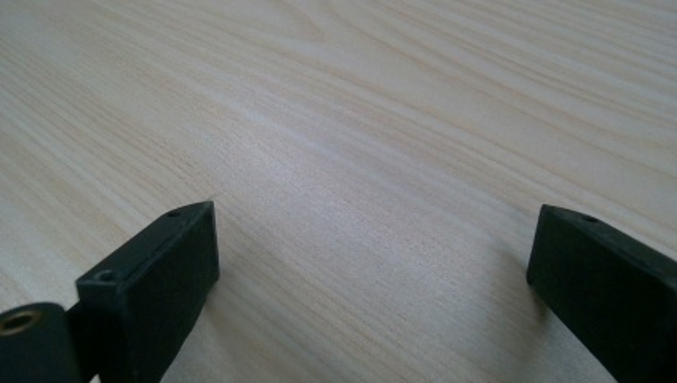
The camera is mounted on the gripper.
- farther one between the spot at pixel (406, 304) and the spot at pixel (642, 343): spot at pixel (406, 304)
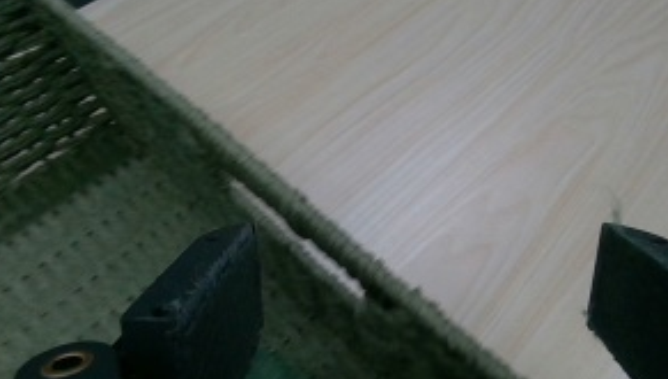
- farther one between the spot at pixel (67, 366) and the spot at pixel (409, 129): spot at pixel (409, 129)
